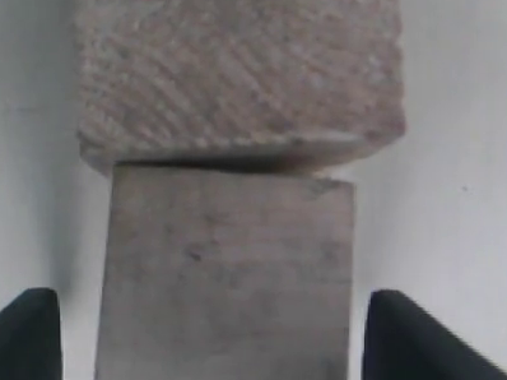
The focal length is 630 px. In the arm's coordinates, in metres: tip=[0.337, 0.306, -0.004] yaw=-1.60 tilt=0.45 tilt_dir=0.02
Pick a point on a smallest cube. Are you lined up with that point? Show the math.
Smallest cube: at (223, 295)
Spot straight below the gripper: (208, 330)
Gap right in the image ≈ 0.002 m
Gap up in the image ≈ 0.010 m
Image right, in the arm's axes = (cos(yaw), sin(yaw)) = (cos(-1.60), sin(-1.60)) = (-0.029, -1.000)
Image up, in the arm's axes = (-sin(yaw), cos(yaw)) = (1.000, -0.029)
Move = gap right × image right + gap up × image up = 0.002 × (-0.029, -1.000) + 0.010 × (1.000, -0.029) = (0.010, -0.002) m
Goal = tip + move = (0.337, 0.306) + (0.010, -0.002) = (0.347, 0.304) m
Length of the move = √(0.010² + (-0.002)²) = 0.010 m
Lined up (within 0.02 m)? 0.010 < 0.02, so yes
